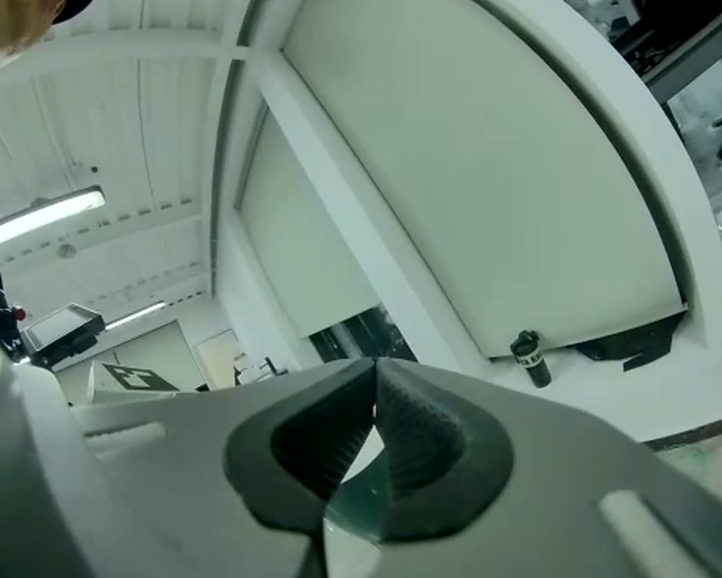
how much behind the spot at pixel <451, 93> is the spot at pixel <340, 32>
approx. 12.5 cm
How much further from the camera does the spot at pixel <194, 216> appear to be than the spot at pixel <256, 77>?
approx. 118.8 cm
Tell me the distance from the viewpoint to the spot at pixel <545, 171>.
approx. 43.0 cm
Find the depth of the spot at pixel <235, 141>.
approx. 143.7 cm
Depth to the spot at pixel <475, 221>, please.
approx. 64.3 cm
